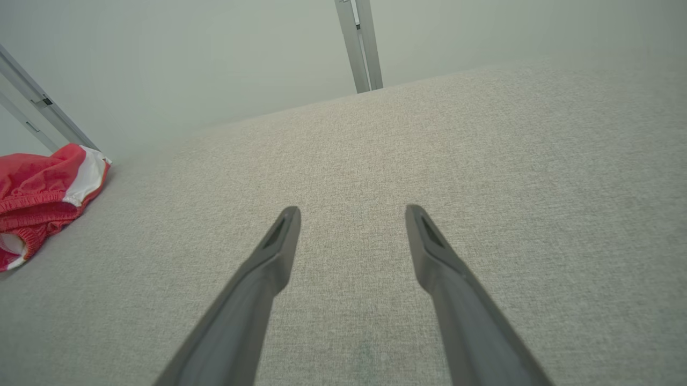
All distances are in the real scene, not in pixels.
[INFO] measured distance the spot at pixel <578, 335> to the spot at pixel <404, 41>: 685 millimeters
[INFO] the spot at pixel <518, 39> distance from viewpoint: 621 millimeters
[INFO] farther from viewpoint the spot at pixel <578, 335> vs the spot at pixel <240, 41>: the spot at pixel <240, 41>
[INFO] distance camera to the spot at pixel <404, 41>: 653 millimeters
